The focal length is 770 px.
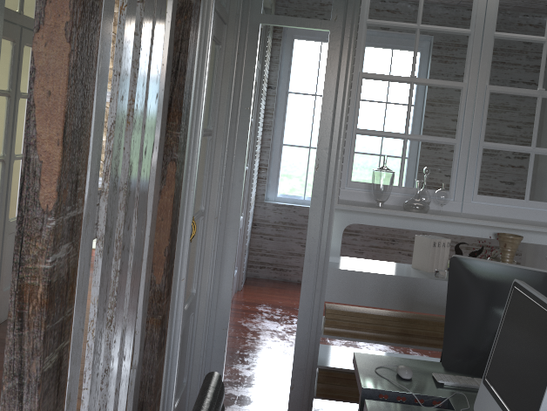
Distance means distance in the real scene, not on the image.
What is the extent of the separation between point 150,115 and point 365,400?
1.16 meters

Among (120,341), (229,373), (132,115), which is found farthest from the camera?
(229,373)

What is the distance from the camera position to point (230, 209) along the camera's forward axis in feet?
13.9

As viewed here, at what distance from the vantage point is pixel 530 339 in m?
2.06

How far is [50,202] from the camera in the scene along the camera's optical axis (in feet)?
4.34

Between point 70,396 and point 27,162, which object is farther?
point 70,396

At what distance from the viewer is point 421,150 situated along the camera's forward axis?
4.51 metres

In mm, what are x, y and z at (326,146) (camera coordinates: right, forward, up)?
(285, 4169, 321)

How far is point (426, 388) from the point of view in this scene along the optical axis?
2755mm

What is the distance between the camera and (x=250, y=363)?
17.1ft

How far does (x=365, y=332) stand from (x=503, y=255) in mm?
868

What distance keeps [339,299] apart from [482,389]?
6.37 feet

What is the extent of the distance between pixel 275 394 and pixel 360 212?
1222mm

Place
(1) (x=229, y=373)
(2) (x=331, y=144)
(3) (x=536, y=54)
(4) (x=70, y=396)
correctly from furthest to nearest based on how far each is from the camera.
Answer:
(1) (x=229, y=373) → (3) (x=536, y=54) → (2) (x=331, y=144) → (4) (x=70, y=396)

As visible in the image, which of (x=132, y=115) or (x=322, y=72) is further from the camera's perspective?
(x=322, y=72)

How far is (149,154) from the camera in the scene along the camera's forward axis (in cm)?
232

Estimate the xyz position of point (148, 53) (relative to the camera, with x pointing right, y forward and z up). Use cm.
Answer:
(-35, 213, 42)

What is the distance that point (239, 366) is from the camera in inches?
201

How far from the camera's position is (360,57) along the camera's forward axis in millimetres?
4463

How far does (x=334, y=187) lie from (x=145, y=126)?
2092mm

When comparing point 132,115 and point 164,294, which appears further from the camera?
point 164,294

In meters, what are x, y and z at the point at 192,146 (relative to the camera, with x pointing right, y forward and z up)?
(-0.31, 2.88, 0.22)

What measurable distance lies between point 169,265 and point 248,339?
10.4 feet
